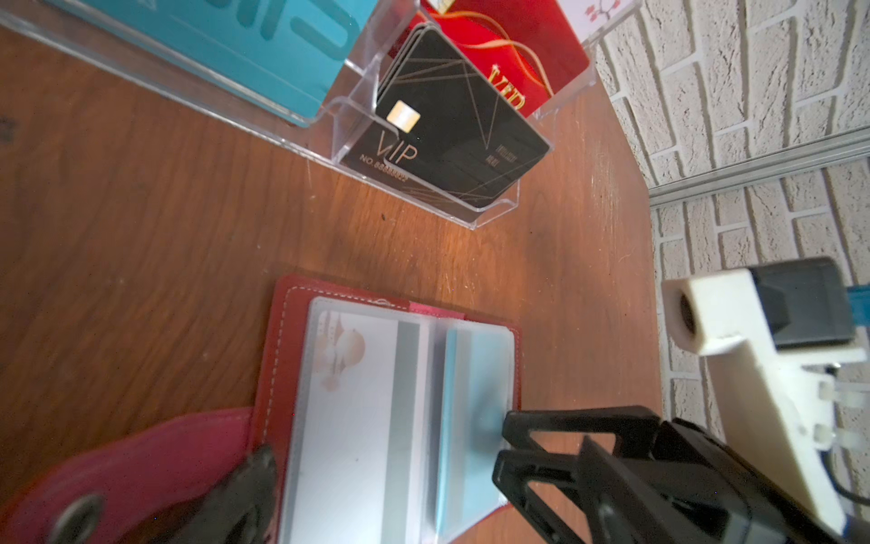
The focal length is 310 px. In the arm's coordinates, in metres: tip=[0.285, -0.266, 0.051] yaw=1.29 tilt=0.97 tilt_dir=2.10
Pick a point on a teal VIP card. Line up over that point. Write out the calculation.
Teal VIP card: at (279, 46)
Going straight down, the gripper lands at: (365, 437)
Offset right in the picture ≈ -0.046 m
Offset up in the picture ≈ 0.117 m
Picture right, in the arm's axes = (cos(yaw), sin(yaw)) = (cos(1.29), sin(1.29)) = (0.277, 0.961)
Picture up, in the arm's axes = (-sin(yaw), cos(yaw)) = (-0.961, 0.277)
Move = offset right × picture right + offset up × picture up = -0.046 × (0.277, 0.961) + 0.117 × (-0.961, 0.277) = (-0.125, -0.012) m
Goal = tip + move = (0.285, -0.266) + (-0.125, -0.012) = (0.160, -0.278) m
Length of the move = √((-0.125)² + (-0.012)²) = 0.126 m
Lined up before moving (within 0.02 m)? 0.126 ≥ 0.02, so no
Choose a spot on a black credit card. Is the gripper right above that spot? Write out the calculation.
Black credit card: at (466, 144)
Going straight down, the gripper lands at: (365, 437)
Offset right in the picture ≈ 0.029 m
Offset up in the picture ≈ 0.115 m
Picture right, in the arm's axes = (cos(yaw), sin(yaw)) = (cos(1.29), sin(1.29)) = (0.277, 0.961)
Picture up, in the arm's axes = (-sin(yaw), cos(yaw)) = (-0.961, 0.277)
Move = offset right × picture right + offset up × picture up = 0.029 × (0.277, 0.961) + 0.115 × (-0.961, 0.277) = (-0.102, 0.060) m
Goal = tip + move = (0.285, -0.266) + (-0.102, 0.060) = (0.183, -0.206) m
Length of the move = √((-0.102)² + 0.060²) = 0.118 m
Lined up (within 0.02 m)? 0.118 ≥ 0.02, so no
